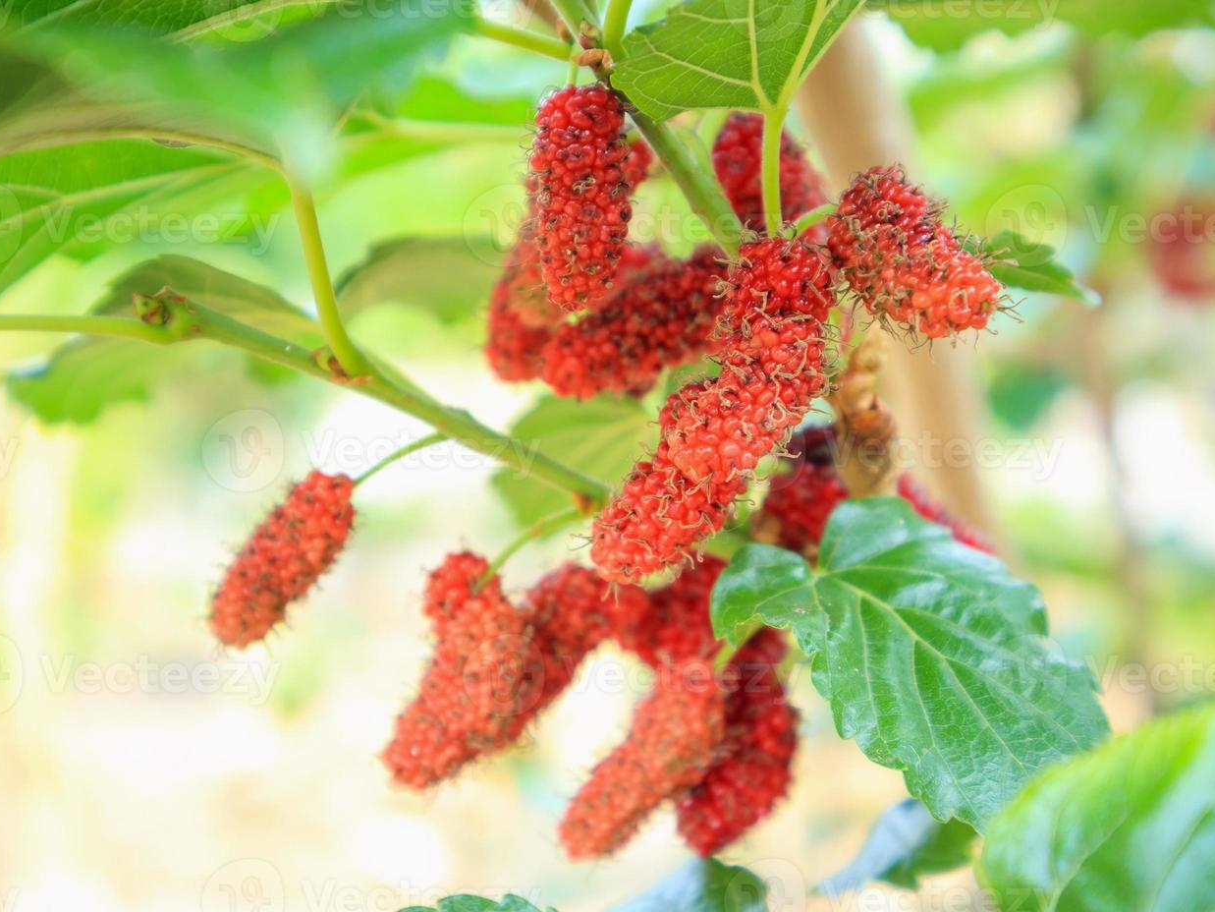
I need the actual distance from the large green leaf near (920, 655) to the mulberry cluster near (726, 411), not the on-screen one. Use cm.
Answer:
Best guess: 4.3 cm.
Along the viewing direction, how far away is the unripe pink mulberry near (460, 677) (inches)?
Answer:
I'd estimate 9.2 in.
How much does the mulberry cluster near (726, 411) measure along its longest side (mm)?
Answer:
It measures roughly 46 mm.
